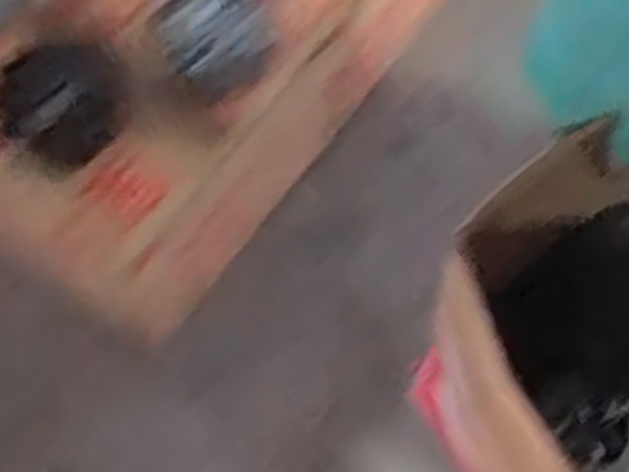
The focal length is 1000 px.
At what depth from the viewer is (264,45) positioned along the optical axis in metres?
1.177

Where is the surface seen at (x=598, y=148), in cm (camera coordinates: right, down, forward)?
(15.2, -4.6, 53.5)

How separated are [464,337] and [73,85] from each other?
749mm

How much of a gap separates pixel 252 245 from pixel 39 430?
13.33 inches

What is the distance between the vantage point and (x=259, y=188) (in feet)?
3.999

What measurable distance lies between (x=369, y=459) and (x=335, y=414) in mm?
95

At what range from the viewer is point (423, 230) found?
1324 millimetres

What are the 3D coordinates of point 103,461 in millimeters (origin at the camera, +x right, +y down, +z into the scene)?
(-248, 266, 1174)

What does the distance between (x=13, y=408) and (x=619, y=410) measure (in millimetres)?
786

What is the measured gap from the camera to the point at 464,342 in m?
0.521

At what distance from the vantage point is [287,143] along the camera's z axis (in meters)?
1.225

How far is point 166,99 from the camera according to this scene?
114.3 centimetres

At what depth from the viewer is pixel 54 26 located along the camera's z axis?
1.178 meters

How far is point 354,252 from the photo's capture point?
130.2cm

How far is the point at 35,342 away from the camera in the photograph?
118.6 cm

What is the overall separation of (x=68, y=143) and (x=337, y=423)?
43.6 cm

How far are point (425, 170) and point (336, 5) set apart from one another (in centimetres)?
27.1

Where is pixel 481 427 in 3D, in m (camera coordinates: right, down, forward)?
(0.091, 0.104, 0.534)
